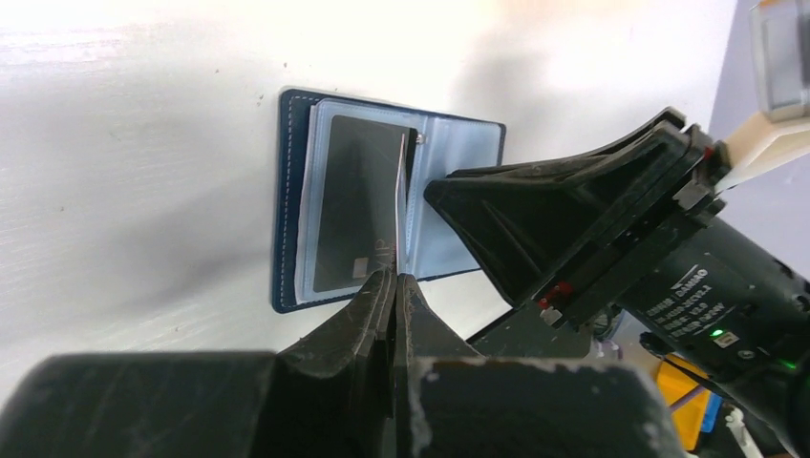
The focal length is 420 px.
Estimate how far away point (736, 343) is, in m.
0.163
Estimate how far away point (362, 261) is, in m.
0.221
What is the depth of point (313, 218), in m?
0.197
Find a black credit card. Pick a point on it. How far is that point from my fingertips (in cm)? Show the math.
Where the fingertips would meet: at (397, 279), depth ≈ 14.9 cm
Black credit card: at (373, 145), depth ≈ 20.6 cm
Ahead = object depth - fingertip depth = 20.6 - 14.9 = 5.7 cm
Right of the fingertips ≈ -1.4 cm
Down from the fingertips ≈ -6.0 cm
Distance = √(ahead² + right² + down²) = √(5.7² + (-1.4)² + (-6.0)²) = 8.4 cm
